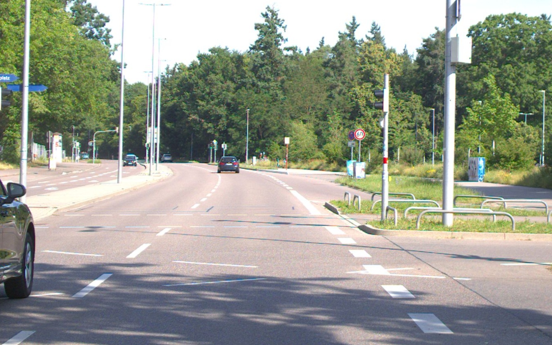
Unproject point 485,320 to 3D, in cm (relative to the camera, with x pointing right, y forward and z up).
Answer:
(195, 1310, -137)

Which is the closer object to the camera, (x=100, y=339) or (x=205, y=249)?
(x=100, y=339)

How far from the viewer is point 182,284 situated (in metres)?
16.5

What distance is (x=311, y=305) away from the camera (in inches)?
561

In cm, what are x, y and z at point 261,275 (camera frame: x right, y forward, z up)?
(-18, 1762, -129)

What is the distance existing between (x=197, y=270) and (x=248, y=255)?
2727mm

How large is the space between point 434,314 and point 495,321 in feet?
2.24

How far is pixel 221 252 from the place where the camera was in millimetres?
21693

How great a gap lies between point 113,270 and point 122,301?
3941 millimetres

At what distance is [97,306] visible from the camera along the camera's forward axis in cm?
1386

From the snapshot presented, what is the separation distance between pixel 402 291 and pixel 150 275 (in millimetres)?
3533

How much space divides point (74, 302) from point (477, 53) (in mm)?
15419

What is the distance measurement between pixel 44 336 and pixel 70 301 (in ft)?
8.96

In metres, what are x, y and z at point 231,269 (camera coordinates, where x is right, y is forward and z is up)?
(-0.58, 18.55, -1.26)

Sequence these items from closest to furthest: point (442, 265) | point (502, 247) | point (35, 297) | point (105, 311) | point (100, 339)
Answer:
point (100, 339) → point (105, 311) → point (35, 297) → point (442, 265) → point (502, 247)

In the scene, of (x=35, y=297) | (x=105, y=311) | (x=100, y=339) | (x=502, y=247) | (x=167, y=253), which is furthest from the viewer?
(x=502, y=247)

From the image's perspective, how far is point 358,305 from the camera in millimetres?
14266

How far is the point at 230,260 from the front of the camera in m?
20.0

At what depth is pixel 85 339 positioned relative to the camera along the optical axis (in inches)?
446

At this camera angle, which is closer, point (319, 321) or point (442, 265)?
point (319, 321)

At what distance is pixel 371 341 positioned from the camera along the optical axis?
1156cm

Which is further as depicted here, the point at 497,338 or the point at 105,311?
the point at 105,311

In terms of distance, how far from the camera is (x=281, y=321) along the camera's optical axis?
12.9 m
